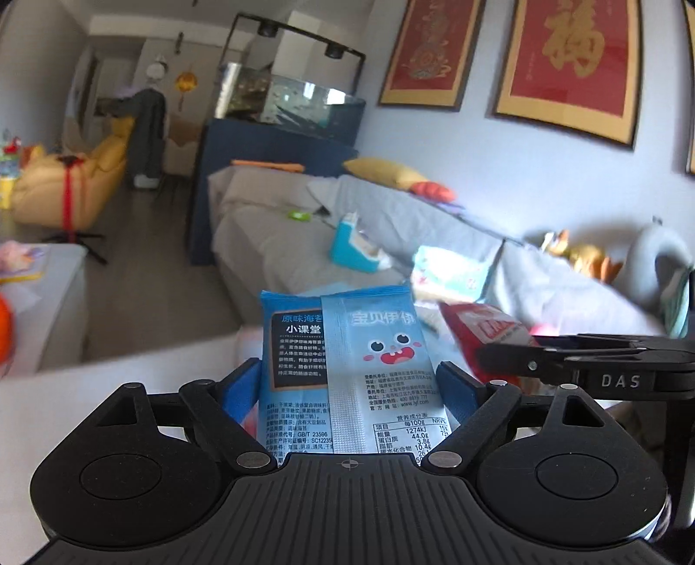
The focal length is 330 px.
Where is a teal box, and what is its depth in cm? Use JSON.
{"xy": [352, 248], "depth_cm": 107.7}
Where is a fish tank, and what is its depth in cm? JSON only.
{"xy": [296, 100], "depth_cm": 186.9}
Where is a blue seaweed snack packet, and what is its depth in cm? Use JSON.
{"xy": [348, 361], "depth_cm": 14.2}
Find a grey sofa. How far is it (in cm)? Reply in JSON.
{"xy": [278, 244], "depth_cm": 119.7}
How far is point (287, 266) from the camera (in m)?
1.05
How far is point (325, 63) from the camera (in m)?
2.08
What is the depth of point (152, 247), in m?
1.93
